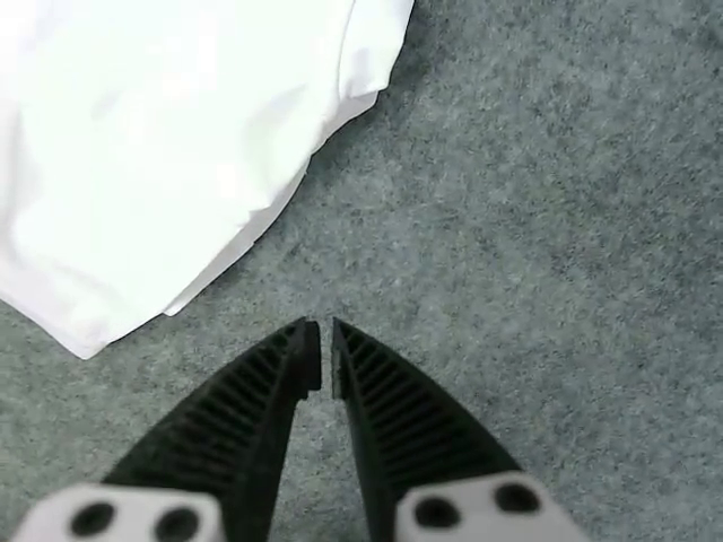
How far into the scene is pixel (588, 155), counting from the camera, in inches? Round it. Estimated at 8 inches.
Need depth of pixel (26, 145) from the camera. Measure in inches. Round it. Looks like 8 inches.
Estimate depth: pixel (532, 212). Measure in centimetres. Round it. 22 centimetres from the camera.
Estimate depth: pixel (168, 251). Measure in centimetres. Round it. 22 centimetres from the camera.
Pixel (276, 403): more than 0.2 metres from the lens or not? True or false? False.
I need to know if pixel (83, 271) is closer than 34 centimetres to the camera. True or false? True.
